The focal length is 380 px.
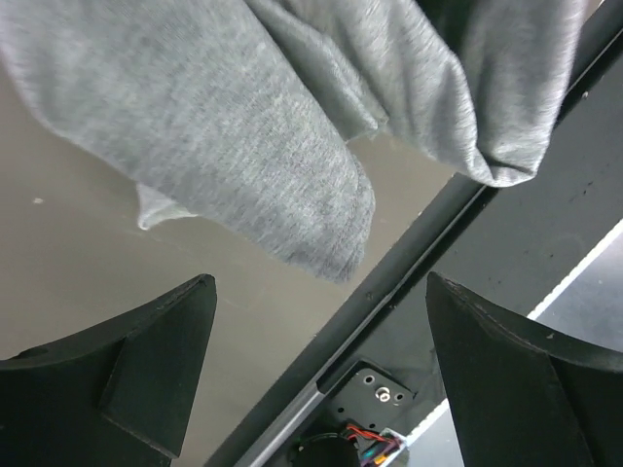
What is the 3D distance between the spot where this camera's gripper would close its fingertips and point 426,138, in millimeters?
74

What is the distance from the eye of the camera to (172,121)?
0.115 m

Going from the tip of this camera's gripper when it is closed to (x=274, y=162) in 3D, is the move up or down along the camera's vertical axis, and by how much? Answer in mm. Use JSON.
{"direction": "up", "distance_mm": 43}

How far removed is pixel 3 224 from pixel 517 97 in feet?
1.000

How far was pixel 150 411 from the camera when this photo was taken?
3.74 inches

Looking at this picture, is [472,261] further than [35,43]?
Yes

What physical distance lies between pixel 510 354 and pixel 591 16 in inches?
12.27

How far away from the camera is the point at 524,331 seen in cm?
8.9

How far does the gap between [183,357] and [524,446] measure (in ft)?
0.302

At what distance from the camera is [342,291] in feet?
1.037

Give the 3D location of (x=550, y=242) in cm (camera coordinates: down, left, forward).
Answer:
(0.8, -20.5, 33.0)

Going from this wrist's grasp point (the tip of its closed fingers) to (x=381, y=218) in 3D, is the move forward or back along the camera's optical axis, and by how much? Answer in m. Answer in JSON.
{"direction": "forward", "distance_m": 0.150}

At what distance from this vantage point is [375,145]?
277 mm

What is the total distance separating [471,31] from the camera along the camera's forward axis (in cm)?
14.3

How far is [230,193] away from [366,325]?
0.812 feet

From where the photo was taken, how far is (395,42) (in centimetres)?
12.8

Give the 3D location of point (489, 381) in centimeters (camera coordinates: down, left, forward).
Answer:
(3.7, -4.3, 9.3)

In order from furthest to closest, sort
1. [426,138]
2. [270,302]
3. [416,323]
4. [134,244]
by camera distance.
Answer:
[416,323], [270,302], [134,244], [426,138]

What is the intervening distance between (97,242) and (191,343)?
18.3cm

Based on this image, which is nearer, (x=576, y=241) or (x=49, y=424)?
(x=49, y=424)

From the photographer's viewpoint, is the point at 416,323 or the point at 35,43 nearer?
the point at 35,43

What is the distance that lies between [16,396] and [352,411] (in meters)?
0.341

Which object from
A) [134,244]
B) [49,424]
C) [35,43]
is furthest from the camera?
[134,244]

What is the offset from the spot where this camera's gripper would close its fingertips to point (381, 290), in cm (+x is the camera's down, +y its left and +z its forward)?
(3.0, -5.5, 18.2)

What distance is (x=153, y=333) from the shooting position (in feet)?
0.316

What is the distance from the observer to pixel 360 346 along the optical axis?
1.114ft

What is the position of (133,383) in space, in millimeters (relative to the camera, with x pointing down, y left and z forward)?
(34, 42, 87)
